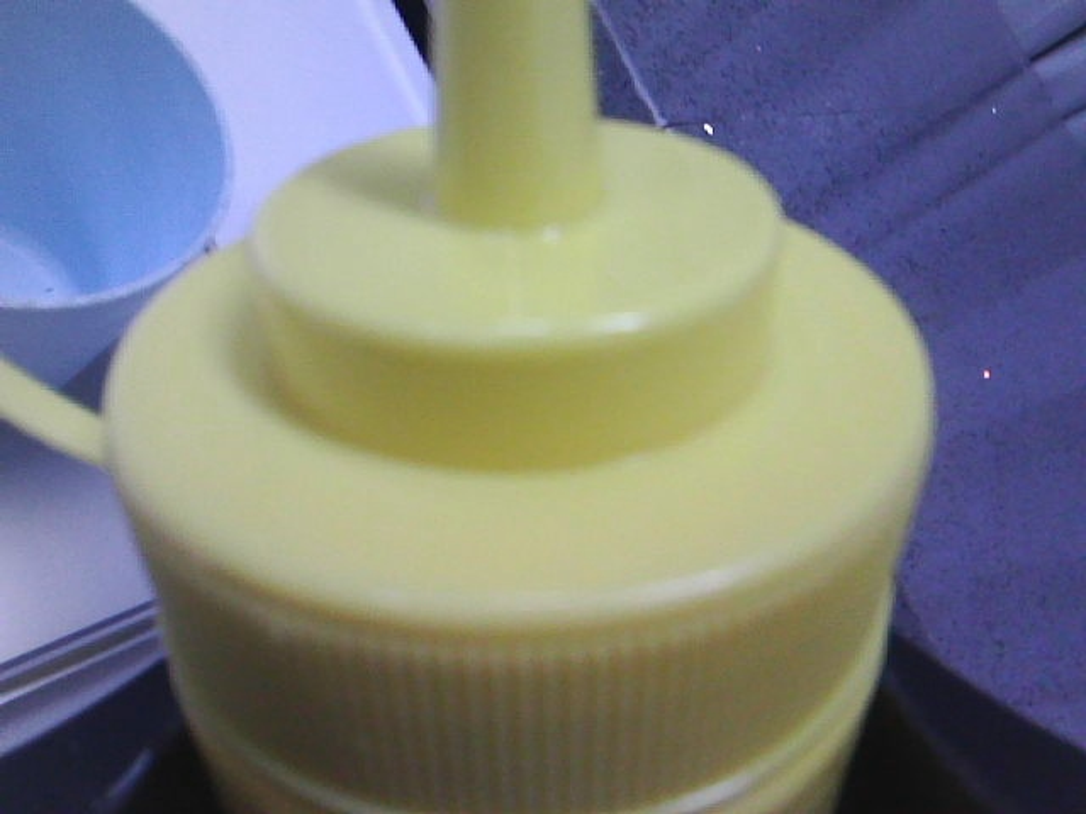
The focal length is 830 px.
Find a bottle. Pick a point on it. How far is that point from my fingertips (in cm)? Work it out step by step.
Where the fingertips would meet: at (559, 616), depth ≈ 11.7 cm
Bottle: at (518, 465), depth ≈ 5.8 cm
Forward = object depth - fingertip depth = 5.8 - 11.7 = -5.9 cm
Right of the fingertips ≈ -0.4 cm
Down from the fingertips ≈ -2.7 cm
Straight-line distance = √(forward² + right² + down²) = √((-5.9)² + (-0.4)² + (-2.7)²) = 6.5 cm
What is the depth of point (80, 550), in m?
0.20
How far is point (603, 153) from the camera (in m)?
0.08
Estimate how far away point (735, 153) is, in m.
0.34
